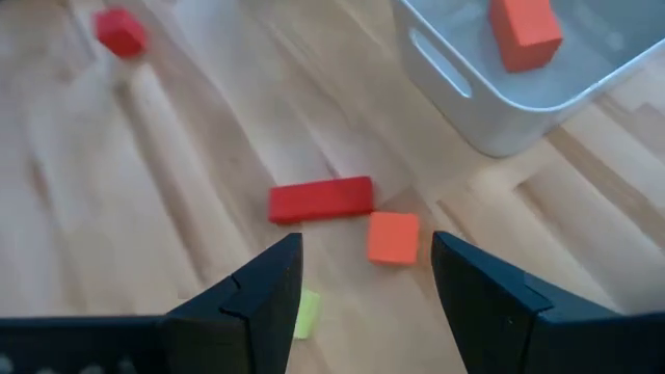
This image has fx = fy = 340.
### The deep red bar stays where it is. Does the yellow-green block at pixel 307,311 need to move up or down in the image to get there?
up

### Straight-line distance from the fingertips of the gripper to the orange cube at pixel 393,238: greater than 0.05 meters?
yes

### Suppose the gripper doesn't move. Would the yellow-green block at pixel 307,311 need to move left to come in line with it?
no

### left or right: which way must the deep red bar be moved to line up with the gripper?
right

